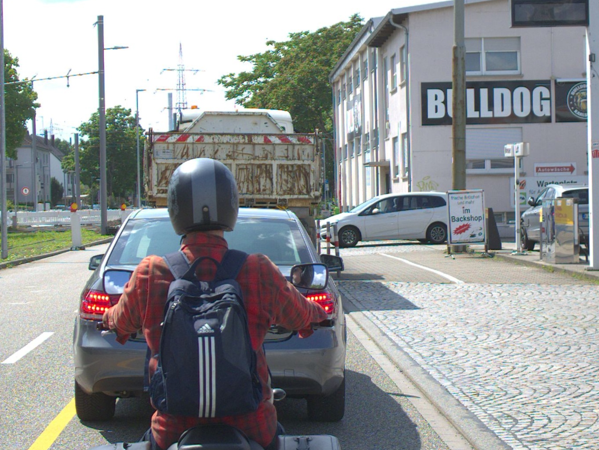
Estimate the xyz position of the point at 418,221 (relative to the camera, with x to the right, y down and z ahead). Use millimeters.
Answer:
(3662, -113, 46468)

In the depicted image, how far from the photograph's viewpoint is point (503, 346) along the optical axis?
49.6 ft

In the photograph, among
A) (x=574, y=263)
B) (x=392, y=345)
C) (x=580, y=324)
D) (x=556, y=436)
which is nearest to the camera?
(x=556, y=436)

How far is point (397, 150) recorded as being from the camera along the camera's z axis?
59.6 m

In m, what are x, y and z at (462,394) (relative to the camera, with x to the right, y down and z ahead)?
(1.27, 1.31, 11.82)

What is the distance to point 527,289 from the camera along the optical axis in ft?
75.1

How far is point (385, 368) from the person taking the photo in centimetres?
1384

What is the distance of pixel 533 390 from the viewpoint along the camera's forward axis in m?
11.8

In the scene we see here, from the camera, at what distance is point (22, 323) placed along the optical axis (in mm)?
18317

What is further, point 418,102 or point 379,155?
point 379,155

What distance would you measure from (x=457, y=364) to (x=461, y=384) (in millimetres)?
1371

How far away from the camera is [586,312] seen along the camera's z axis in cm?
1827

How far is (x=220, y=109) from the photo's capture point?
28.2m

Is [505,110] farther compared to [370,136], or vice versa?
[370,136]

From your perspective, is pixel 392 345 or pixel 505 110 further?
pixel 505 110

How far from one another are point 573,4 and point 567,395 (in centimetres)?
1529

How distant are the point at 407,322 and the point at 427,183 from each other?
31501 mm

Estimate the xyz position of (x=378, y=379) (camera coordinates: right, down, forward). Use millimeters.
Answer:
(679, 1319, 13065)

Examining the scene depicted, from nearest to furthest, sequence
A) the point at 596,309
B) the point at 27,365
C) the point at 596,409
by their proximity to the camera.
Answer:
the point at 596,409
the point at 27,365
the point at 596,309

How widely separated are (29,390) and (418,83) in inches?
1588

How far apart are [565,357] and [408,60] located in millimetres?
42651

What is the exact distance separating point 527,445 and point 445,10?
41.2 m

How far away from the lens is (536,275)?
26.0 metres
